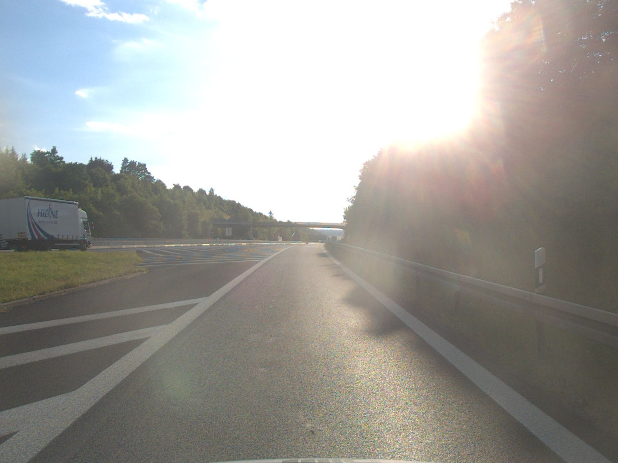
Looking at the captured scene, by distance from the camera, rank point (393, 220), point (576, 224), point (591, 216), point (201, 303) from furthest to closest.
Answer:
1. point (393, 220)
2. point (576, 224)
3. point (591, 216)
4. point (201, 303)

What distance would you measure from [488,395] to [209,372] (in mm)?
2902

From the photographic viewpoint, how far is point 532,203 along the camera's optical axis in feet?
67.4

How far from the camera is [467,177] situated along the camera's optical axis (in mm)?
27316

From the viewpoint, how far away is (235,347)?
8018mm

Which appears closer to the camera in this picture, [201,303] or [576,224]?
[201,303]

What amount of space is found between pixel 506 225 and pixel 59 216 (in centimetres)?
3477

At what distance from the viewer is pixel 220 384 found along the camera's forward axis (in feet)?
20.2

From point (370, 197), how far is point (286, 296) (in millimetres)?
52526

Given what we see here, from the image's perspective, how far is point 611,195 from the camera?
49.5 feet

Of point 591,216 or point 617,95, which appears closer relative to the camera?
point 617,95

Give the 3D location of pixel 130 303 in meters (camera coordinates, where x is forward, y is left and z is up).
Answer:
(12.80, 3.68, -1.42)

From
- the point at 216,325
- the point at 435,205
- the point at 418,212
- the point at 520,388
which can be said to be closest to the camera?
the point at 520,388

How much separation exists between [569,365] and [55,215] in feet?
146

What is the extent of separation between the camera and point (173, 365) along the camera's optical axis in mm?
6955

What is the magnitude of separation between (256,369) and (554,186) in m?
14.7

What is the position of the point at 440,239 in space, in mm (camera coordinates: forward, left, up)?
(28747, -6058, -365)

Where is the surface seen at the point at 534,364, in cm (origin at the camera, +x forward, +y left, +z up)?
(739, -265, -148)

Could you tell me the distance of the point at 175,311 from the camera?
37.9 ft

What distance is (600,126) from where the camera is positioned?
50.8 ft

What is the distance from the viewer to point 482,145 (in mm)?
25764

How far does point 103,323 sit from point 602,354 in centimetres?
725

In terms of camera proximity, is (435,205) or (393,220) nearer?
(435,205)
